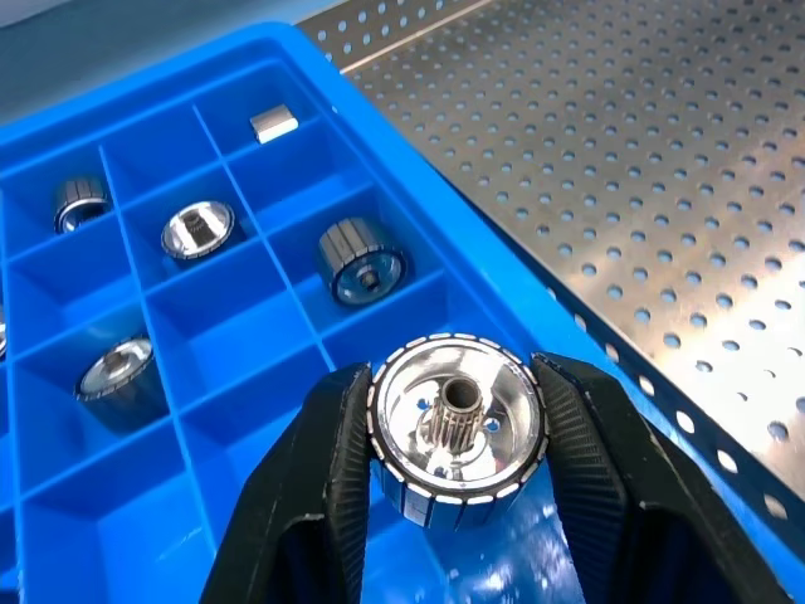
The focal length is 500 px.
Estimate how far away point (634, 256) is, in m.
0.231
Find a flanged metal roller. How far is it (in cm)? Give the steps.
Pixel: (457, 422)
Edge pixels: (437, 335), (479, 523)
Apparent span = sqrt((479 - 437)^2 + (523 - 335)^2) = 193 px
True span ≈ 3.8 cm
Depth = focal length * true span / apparent span = 500 * 3.8 / 193 = 9.8 cm
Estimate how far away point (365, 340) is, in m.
0.172
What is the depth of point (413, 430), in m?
0.097
